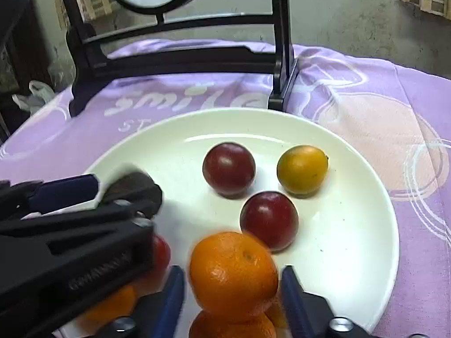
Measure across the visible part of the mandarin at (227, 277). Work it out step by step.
True span ~ 3.5 cm
Edges: (193, 290), (273, 261)
Span in pixels = sqrt((273 - 193)**2 + (290 - 261)**2) = 85 px
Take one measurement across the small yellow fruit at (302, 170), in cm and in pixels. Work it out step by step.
True span ~ 3.7 cm
Edges: (279, 160), (323, 179)
Span in pixels = sqrt((323 - 279)**2 + (179 - 160)**2) = 48 px
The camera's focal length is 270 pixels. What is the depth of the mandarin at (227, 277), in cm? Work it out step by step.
Depth = focal length * true span / span in pixels = 270 * 3.5 / 85 = 11.1 cm
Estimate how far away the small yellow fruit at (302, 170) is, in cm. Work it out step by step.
Depth = focal length * true span / span in pixels = 270 * 3.7 / 48 = 20.8 cm
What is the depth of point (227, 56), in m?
0.329
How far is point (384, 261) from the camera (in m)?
0.145
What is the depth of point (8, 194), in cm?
11.0
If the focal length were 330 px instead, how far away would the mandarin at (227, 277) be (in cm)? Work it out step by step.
Depth = focal length * true span / span in pixels = 330 * 3.5 / 85 = 13.6 cm
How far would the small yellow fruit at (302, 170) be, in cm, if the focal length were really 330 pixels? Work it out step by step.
Depth = focal length * true span / span in pixels = 330 * 3.7 / 48 = 25.4 cm
